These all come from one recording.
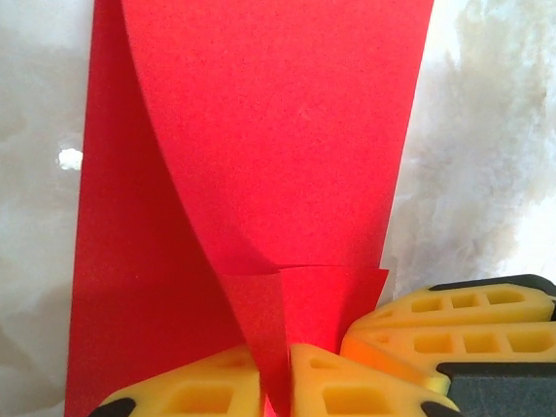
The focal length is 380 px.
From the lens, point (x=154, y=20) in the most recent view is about 7.5 centimeters away.
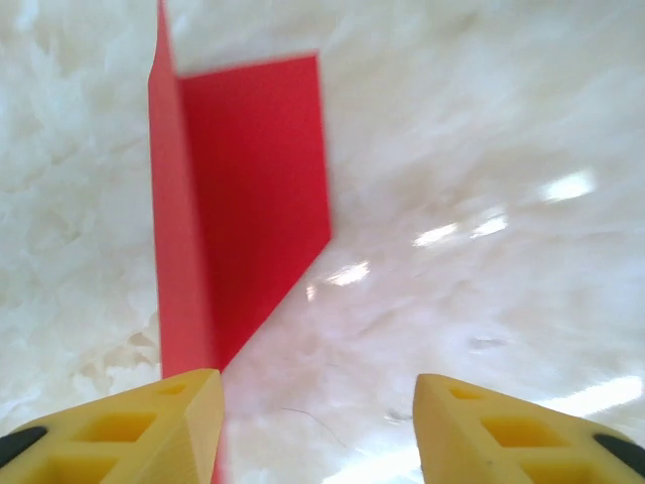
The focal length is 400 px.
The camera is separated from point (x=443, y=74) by 18.8 centimeters.
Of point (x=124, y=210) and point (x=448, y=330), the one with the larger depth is point (x=124, y=210).
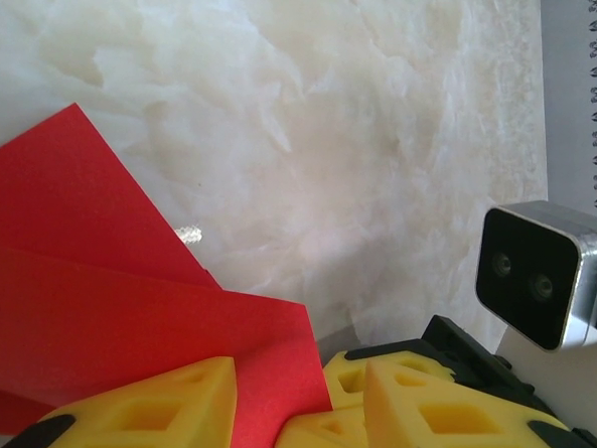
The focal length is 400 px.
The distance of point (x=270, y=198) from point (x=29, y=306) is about 8.3 centimeters.
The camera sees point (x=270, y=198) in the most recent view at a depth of 14.4 centimeters.
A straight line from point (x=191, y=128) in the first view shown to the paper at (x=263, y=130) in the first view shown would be 1.9 centimeters long.
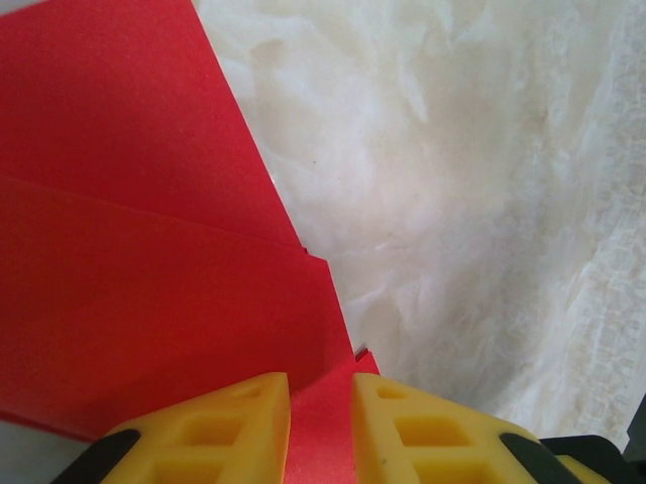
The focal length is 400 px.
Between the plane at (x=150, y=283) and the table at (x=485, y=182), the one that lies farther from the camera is the table.
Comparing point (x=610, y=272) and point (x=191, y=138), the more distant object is point (x=610, y=272).
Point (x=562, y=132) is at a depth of 17.9 centimeters.
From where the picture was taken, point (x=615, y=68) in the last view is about 21.0 centimeters away.
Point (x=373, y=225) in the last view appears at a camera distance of 10.7 centimeters.
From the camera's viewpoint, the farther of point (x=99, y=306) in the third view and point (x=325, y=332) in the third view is point (x=325, y=332) in the third view.
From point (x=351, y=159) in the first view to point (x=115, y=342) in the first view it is 8.0 centimeters.
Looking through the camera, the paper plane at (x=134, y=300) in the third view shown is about 8.6 centimeters away.
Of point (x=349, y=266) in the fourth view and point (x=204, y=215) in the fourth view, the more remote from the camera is point (x=349, y=266) in the fourth view.
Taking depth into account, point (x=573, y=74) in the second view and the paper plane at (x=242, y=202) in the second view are 16.8 centimeters apart.
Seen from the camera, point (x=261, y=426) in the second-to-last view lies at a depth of 10.9 centimeters.
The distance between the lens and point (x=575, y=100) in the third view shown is 53.6 centimeters.
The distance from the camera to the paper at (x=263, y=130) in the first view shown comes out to 9.6 centimeters.
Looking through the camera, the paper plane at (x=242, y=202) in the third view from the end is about 20.5 centimeters away.
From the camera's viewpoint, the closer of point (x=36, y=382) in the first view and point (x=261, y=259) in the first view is point (x=36, y=382) in the first view.
